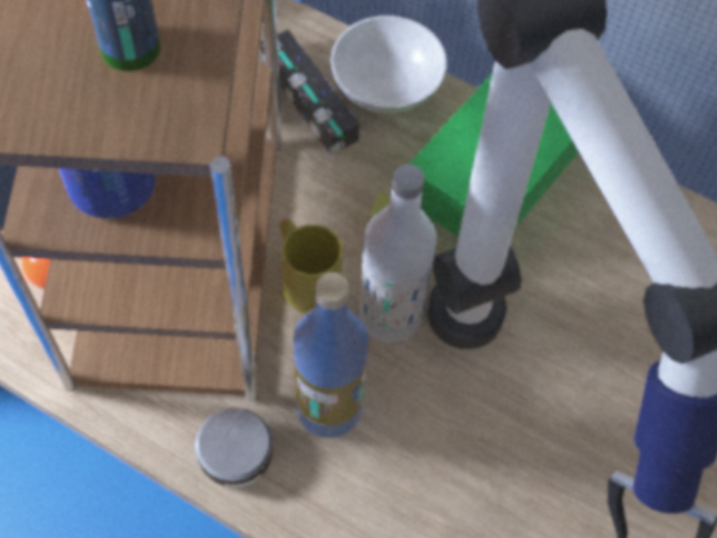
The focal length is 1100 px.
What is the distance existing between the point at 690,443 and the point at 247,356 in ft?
1.50

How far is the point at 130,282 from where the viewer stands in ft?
3.77

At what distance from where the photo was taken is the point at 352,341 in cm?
107.8

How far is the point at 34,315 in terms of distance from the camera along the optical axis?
1.09m

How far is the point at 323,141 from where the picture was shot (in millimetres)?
1437

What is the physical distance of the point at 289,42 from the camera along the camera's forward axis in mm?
1478

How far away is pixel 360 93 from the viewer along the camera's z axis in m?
1.48

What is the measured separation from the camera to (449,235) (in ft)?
4.55

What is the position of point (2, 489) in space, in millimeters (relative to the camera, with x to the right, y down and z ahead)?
(-636, 394, 1951)

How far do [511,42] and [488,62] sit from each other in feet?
3.03

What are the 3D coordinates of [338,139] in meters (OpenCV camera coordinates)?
(-0.026, -0.167, 1.418)

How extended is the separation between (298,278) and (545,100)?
1.377 ft

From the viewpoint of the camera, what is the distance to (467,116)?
138.2 centimetres

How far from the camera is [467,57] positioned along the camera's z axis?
177.2 centimetres

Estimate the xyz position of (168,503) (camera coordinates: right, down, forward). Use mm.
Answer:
(-337, 417, 1950)

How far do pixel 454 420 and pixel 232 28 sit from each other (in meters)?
0.56
